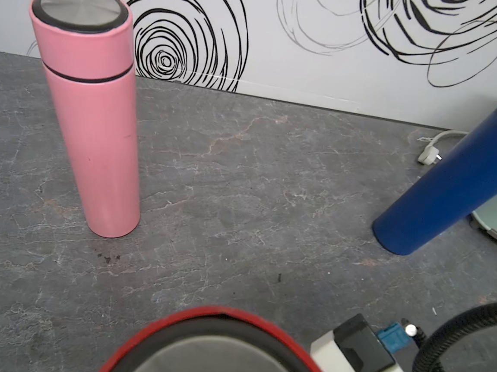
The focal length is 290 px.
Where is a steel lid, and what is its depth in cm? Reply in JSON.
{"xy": [82, 10], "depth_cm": 18.7}
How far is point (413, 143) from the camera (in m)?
0.574
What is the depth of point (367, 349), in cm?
19.7
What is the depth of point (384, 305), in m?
0.370
